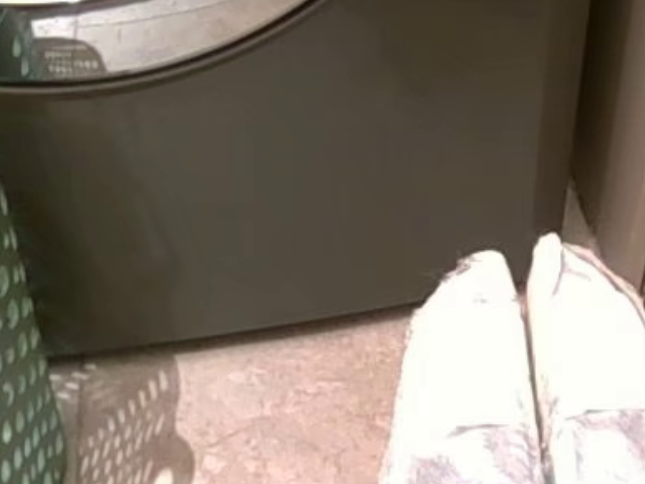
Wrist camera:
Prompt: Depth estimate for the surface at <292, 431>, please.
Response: The surface at <292, 431> sits about 86.5 cm away.

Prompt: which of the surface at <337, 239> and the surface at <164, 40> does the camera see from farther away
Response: I'd go with the surface at <337, 239>.

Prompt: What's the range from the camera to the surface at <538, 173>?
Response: 83.3 cm or so.

